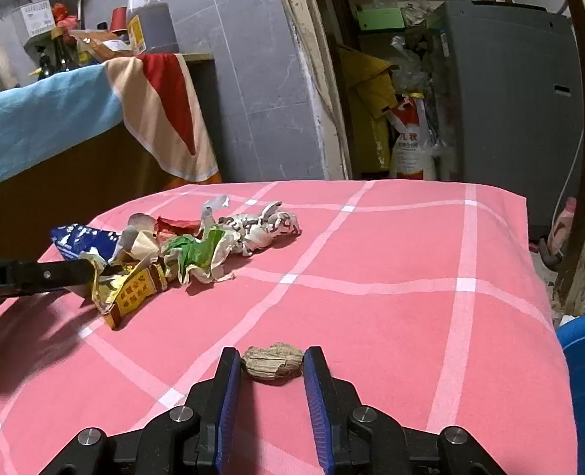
**Question:** which is deeper the point at (85, 390) or the point at (381, 25)
**Answer:** the point at (381, 25)

**Question:** Is the brown scrap at (272, 362) set back farther from the camera than the pink cloth at (395, 304)?
**Answer:** no

**Question:** Estimate the real-world distance between the brown scrap at (272, 362) and the pink cloth at (395, 304).
**Answer:** about 6.5 cm

**Question:** Depth to the point at (351, 291), please.
**Answer:** about 16.3 cm

**Question:** Let me know the depth of the point at (191, 287).
**Answer:** about 20.2 cm

**Question:** whether the point at (156, 185) is farther from the viewer than the point at (48, 341)
**Answer:** yes

**Question:** Kindly provide the distance between the point at (191, 287) and the point at (85, 390).
**Answer:** about 10.1 cm

